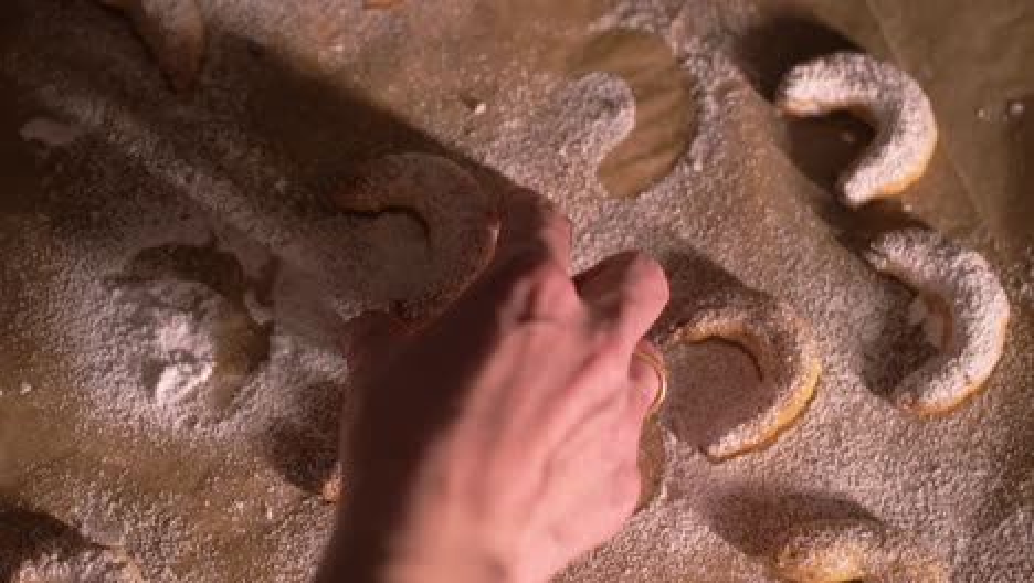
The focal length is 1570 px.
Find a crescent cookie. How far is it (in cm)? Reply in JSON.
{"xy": [957, 310], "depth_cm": 46.5}
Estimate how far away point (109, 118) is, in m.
0.477
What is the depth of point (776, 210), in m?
0.481
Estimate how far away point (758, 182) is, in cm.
48.1
